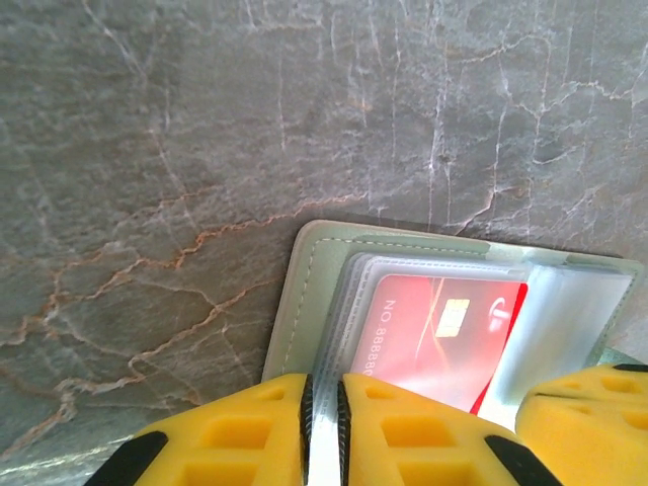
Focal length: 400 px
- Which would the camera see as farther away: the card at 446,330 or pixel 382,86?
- The card at 446,330
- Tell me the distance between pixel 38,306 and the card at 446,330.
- Roughly 90 millimeters
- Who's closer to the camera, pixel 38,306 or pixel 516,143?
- Pixel 38,306
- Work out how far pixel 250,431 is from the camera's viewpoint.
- Roughly 72 millimeters
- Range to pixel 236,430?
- Roughly 72 millimeters
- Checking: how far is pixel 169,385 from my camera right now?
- Roughly 82 millimeters
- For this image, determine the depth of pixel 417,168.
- Roughly 91 millimeters
